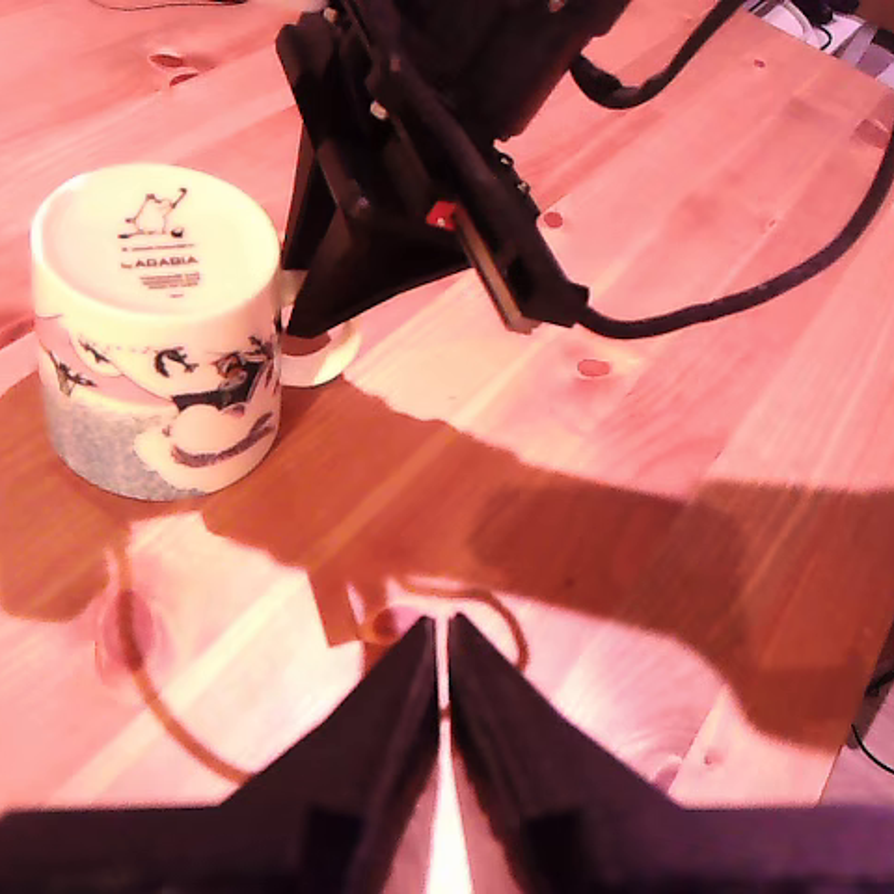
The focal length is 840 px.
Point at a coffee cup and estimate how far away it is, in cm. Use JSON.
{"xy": [159, 336], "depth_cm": 24.0}
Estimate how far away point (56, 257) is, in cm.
23.9
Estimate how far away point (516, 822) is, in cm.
7.8
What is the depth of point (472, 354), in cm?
36.7
